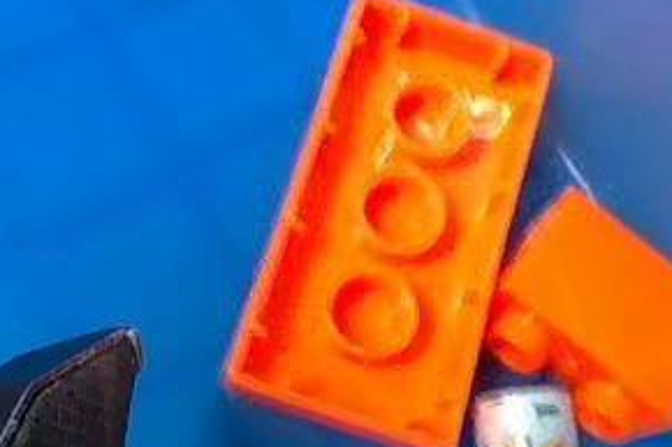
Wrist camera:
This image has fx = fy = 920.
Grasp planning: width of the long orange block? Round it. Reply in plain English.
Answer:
Edge to edge, the long orange block spans 3 centimeters.
